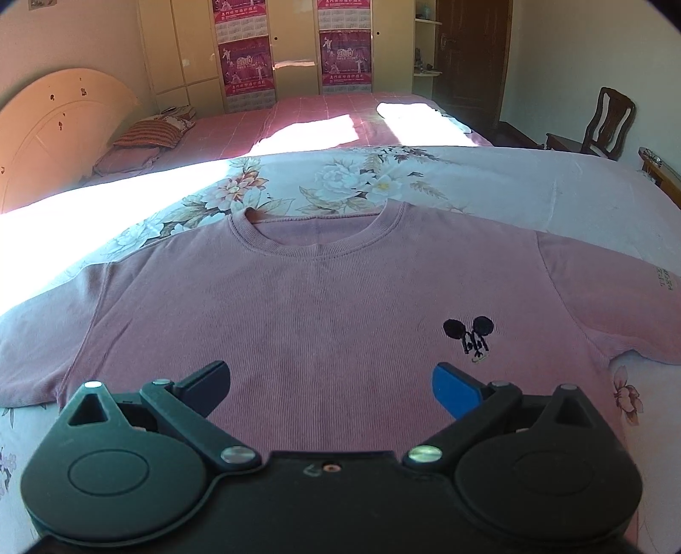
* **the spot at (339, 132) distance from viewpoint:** 115.0 cm.
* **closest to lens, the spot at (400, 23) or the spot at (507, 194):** The spot at (507, 194).
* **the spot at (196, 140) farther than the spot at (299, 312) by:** 116.3 cm.
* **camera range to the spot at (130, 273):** 30.1 cm.
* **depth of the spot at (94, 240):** 36.5 cm.
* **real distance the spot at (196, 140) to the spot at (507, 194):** 154.7 cm.
